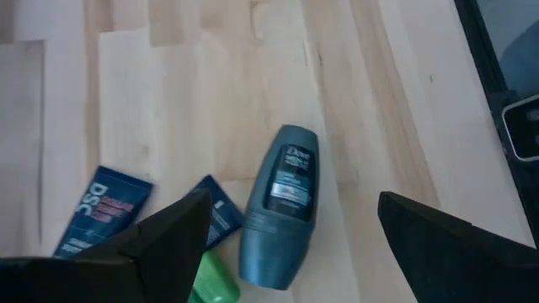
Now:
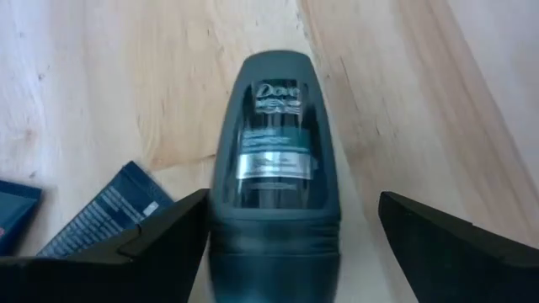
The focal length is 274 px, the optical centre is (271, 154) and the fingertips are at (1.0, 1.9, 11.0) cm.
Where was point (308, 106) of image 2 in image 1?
[312, 166]
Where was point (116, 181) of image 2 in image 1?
[200, 186]
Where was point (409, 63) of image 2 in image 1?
[381, 136]
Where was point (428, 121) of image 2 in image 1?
[388, 174]
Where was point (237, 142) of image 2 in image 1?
[273, 175]
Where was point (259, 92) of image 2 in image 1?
[289, 150]
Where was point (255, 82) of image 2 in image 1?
[287, 144]
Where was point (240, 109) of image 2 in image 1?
[277, 157]
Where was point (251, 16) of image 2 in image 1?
[289, 94]
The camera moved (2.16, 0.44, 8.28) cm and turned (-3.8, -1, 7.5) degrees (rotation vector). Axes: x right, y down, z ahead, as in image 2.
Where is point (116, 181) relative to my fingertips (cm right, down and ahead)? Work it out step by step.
Same point in image 1: (200, 186)
Lens distortion: small
Corrected for the turn = (200, 186) rotated by (3.8, 1, -7.5) degrees = (209, 176)
Parallax in x = 209 − 116 = 93 px
Pixels from centre = 209 − 271 = -62 px
Depth = (focal length × move right − pixels from centre × move ahead) ÷ parallax = (274 × 2.16 − (-62) × 8.28) ÷ 93 = (591.84 − (-513.36)) ÷ 93 = 1105.2 ÷ 93 = 11.9 cm
Right of the camera = (x − centre x) × depth ÷ focal length = (116 − 271) × 11.9 ÷ 274 = -6.7 cm
Down from the camera = (y − centre y) × depth ÷ focal length = (181 − 154) × 11.9 ÷ 274 = 1.2 cm
From the fingertips = (right, down, depth) − fingertips = (-6.7, 1.2, 11.9) − (1.0, 1.9, 11.0) = (-7.7, -0.7, 0.9) cm
Is that point where the fingertips would close? no
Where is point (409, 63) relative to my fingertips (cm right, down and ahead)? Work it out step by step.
Same point in image 1: (381, 136)
Lens distortion: small
Corrected for the turn = (381, 136) rotated by (3.8, 1, -7.5) degrees = (383, 103)
Parallax in y = 103 − 63 = 40 px
Pixels from centre = 103 − 154 = -51 px
Depth = (focal length × move down − pixels from centre × move ahead) ÷ parallax = (274 × 0.44 − (-51) × 8.28) ÷ 40 = (120.56 − (-422.28)) ÷ 40 = 542.84 ÷ 40 = 13.6 cm
Right of the camera = (x − centre x) × depth ÷ focal length = (409 − 271) × 13.6 ÷ 274 = 6.8 cm
Down from the camera = (y − centre y) × depth ÷ focal length = (63 − 154) × 13.6 ÷ 274 = -4.5 cm
From the fingertips = (right, down, depth) − fingertips = (6.8, -4.5, 13.6) − (1.0, 1.9, 11.0) = (5.8, -6.4, 2.6) cm
Is that point where the fingertips would close? no
